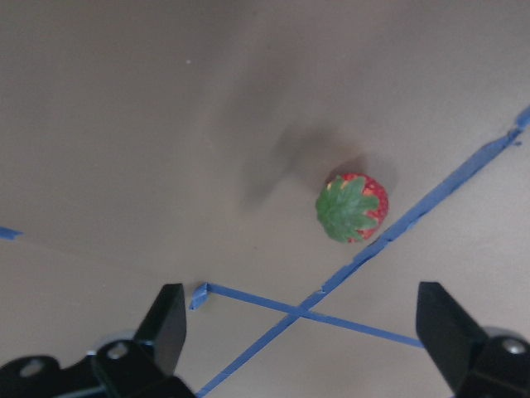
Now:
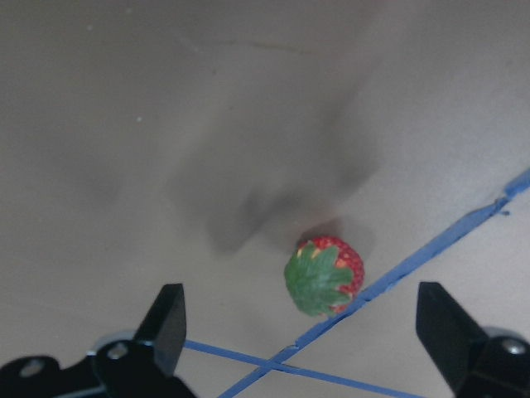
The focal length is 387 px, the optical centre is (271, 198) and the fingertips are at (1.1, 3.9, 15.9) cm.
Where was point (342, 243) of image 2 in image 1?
[368, 177]
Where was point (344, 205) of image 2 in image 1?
[369, 141]
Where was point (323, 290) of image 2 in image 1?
[352, 215]
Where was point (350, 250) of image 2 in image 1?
[375, 183]
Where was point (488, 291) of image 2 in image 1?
[502, 229]
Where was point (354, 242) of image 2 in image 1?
[379, 177]
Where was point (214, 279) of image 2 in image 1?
[247, 222]
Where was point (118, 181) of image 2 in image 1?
[167, 123]
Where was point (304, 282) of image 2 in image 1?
[335, 210]
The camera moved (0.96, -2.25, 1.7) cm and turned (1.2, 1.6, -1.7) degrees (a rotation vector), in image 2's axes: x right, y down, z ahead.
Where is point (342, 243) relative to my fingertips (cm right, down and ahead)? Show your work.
Same point in image 1: (368, 177)
Lens distortion: small
Corrected for the turn = (368, 177) rotated by (-1.2, -1.6, 1.7) degrees = (357, 188)
Disparity in y = 188 - 243 = -55 px
Pixels from centre = 188 - 198 = -10 px
Depth = (focal length * move down - pixels from centre * move ahead) / disparity = (387 * (-2.25) - (-10) * 1.7) / (-55) = (-870.75 - (-17)) / (-55) = -853.75 / (-55) = 15.5 cm
Right of the camera = (x - centre x) * depth / focal length = (342 - 271) * 15.5 / 387 = 2.8 cm
Down from the camera = (y - centre y) * depth / focal length = (243 - 198) * 15.5 / 387 = 1.8 cm
Offset = (right, down, depth) - fingertips = (2.8, 1.8, 15.5) - (1.1, 3.9, 15.9) = (1.7, -2.1, -0.4) cm
Between the fingers? no
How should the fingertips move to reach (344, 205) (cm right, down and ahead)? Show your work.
Same point in image 1: (369, 141)
Lens distortion: small
Corrected for the turn = (369, 141) rotated by (-1.2, -1.6, 1.7) degrees = (359, 152)
Disparity in y = 152 - 205 = -53 px
Pixels from centre = 152 - 198 = -46 px
Depth = (focal length * move down - pixels from centre * move ahead) / disparity = (387 * (-2.25) - (-46) * 1.7) / (-53) = (-870.75 - (-78.2)) / (-53) = -792.55 / (-53) = 15.0 cm
Right of the camera = (x - centre x) * depth / focal length = (344 - 271) * 15.0 / 387 = 2.8 cm
Down from the camera = (y - centre y) * depth / focal length = (205 - 198) * 15.0 / 387 = 0.3 cm
Offset = (right, down, depth) - fingertips = (2.8, 0.3, 15.0) - (1.1, 3.9, 15.9) = (1.7, -3.6, -0.9) cm
Between the fingers? no
